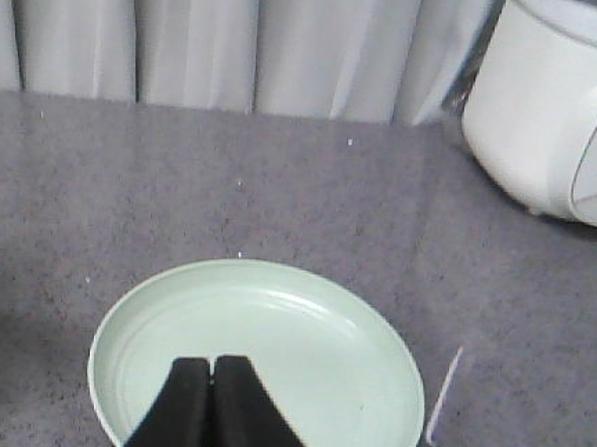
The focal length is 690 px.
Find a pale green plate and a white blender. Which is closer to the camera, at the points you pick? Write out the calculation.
Pale green plate: at (339, 371), depth ≈ 44.4 cm
White blender: at (560, 116), depth ≈ 55.6 cm
Compare the depths: 44.4 < 55.6
Closer to the camera: pale green plate
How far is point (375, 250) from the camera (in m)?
0.572
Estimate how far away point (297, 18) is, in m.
0.717
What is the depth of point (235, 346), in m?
0.458
